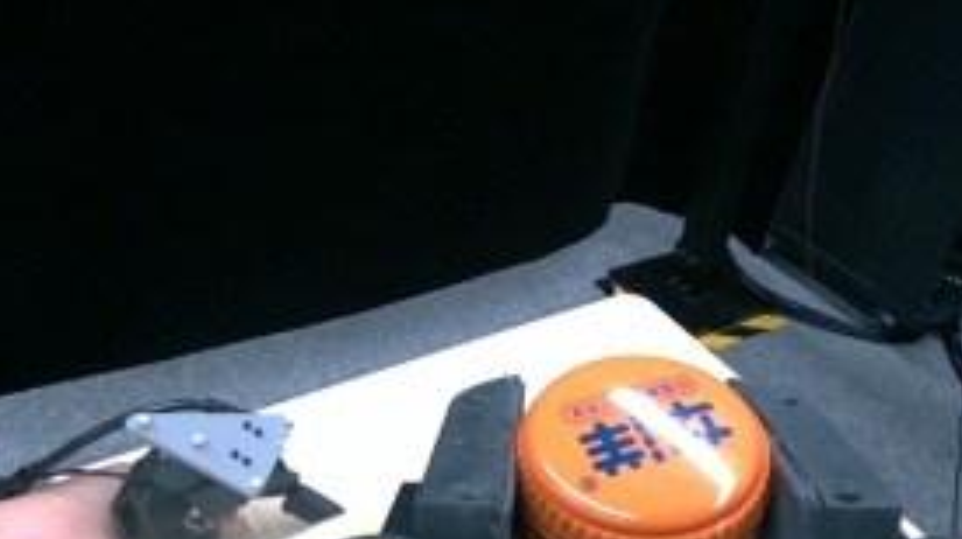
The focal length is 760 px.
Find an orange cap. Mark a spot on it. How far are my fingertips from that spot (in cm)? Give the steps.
Where the fingertips would meet: pixel (618, 432), depth ≈ 11.2 cm
Orange cap: pixel (645, 446), depth ≈ 8.3 cm
Ahead = object depth − fingertip depth = 8.3 − 11.2 = -2.9 cm
Right of the fingertips ≈ 0.1 cm
Down from the fingertips ≈ 0.0 cm
Straight-line distance = √(ahead² + right² + down²) = √((-2.9)² + 0.1² + 0.0²) = 2.9 cm
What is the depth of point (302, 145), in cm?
126.9
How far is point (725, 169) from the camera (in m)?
1.616
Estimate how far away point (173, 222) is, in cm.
124.1
